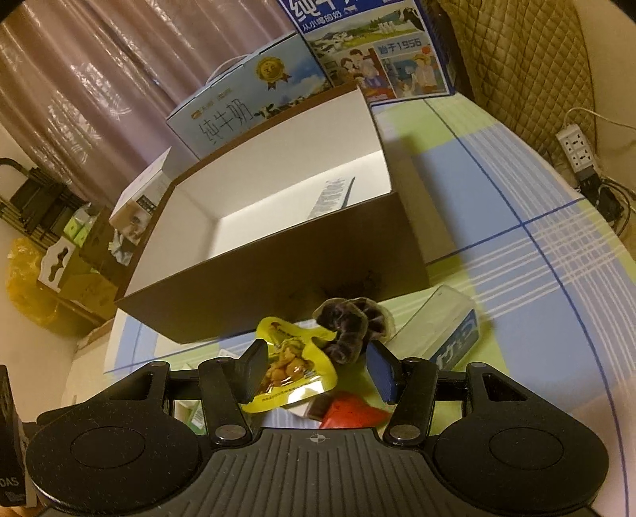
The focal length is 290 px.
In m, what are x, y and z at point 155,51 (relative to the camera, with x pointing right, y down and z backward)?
(-0.741, -1.019, -0.915)

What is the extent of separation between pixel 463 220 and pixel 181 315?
322mm

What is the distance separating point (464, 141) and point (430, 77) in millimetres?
166

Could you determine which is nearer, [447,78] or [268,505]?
[268,505]

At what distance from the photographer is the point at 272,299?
0.911 feet

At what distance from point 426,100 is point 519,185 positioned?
273mm

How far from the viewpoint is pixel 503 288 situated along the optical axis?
22.0cm

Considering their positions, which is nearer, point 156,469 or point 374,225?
point 156,469

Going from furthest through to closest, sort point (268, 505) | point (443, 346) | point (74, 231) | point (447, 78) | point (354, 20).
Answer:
point (74, 231) > point (447, 78) > point (354, 20) > point (443, 346) > point (268, 505)

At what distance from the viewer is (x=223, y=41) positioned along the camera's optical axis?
98.8cm

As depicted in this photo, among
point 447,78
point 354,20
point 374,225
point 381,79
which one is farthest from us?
point 381,79

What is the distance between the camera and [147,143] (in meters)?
1.267

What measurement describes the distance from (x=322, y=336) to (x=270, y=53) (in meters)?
0.435

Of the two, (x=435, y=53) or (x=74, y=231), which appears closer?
(x=435, y=53)

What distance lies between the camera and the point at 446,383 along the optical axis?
0.282 ft

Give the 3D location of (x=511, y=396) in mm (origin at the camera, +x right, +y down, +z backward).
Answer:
(56, 35, -67)

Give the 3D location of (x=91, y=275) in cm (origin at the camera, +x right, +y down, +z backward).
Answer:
(-93.1, 0.2, -96.4)

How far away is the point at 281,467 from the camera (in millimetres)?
47

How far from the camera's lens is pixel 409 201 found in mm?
327

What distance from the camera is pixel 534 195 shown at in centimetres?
24.6

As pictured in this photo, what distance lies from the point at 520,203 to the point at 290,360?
0.274 meters

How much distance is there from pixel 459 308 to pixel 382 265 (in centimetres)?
7.4

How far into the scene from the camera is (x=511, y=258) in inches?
9.01
